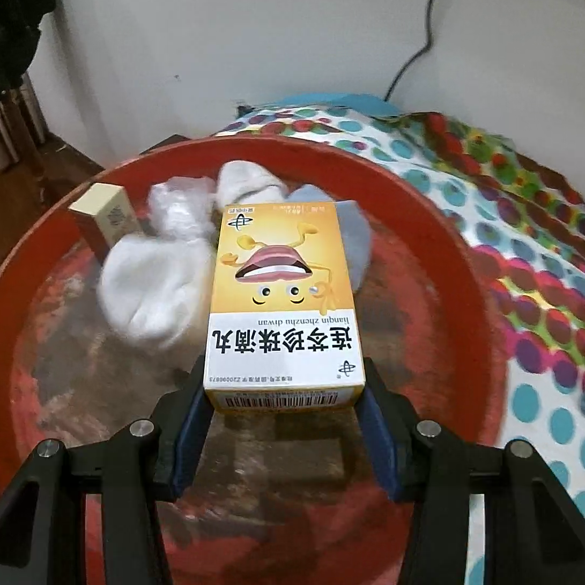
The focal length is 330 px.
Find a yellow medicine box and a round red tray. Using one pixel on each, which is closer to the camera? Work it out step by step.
Yellow medicine box: pixel (281, 303), depth ≈ 11.3 cm
Round red tray: pixel (456, 259), depth ≈ 17.6 cm
Comparison: 11.3 < 17.6
Answer: yellow medicine box
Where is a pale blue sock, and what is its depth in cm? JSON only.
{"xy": [351, 235], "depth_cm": 17.6}
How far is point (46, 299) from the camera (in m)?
0.206
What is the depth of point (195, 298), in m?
0.131
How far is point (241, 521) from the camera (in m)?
0.123
